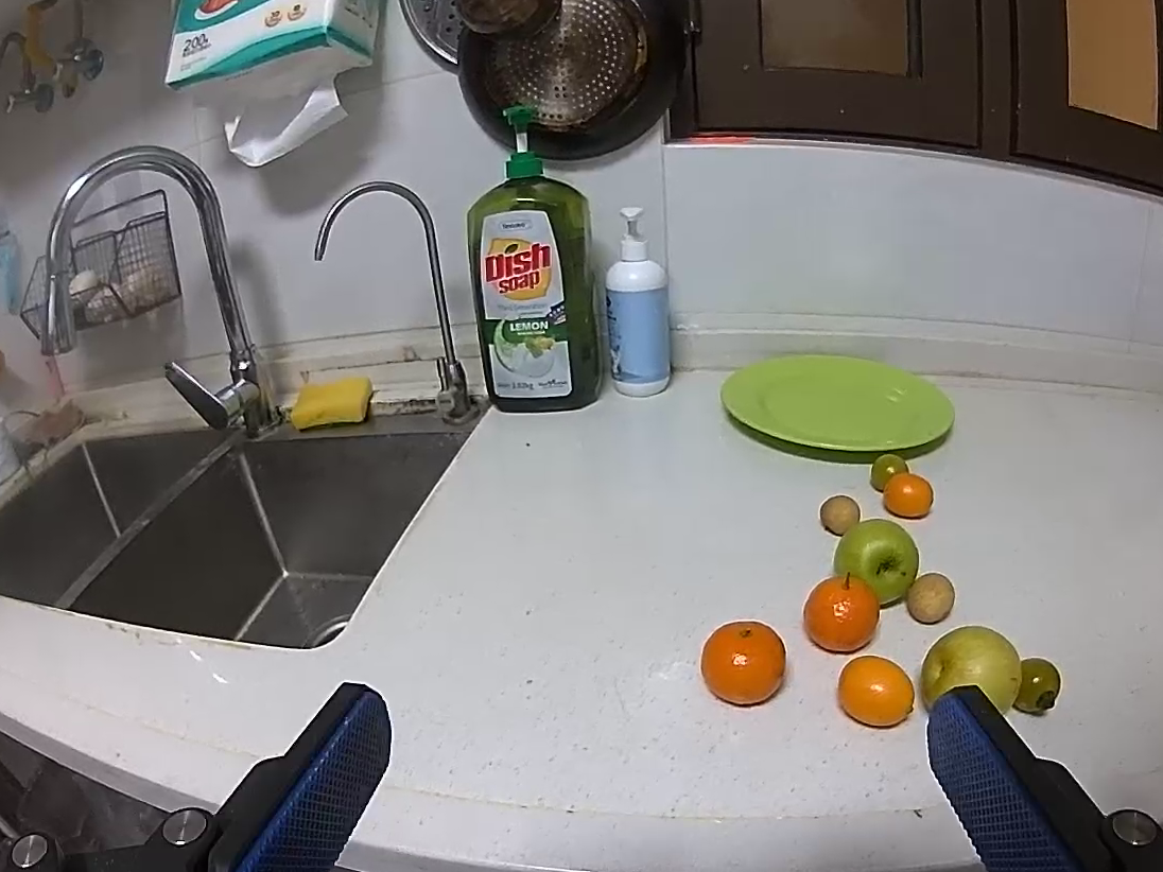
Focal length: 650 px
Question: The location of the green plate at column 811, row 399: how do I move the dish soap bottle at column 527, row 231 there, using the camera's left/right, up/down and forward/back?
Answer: 10.5 inches right, then 5.5 inches down, then 3.4 inches forward

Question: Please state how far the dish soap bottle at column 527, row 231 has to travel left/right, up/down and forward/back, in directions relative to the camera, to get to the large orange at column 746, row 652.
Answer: 6.2 inches right, then 12.3 inches down, then 9.2 inches back

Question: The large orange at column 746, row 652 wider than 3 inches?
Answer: No

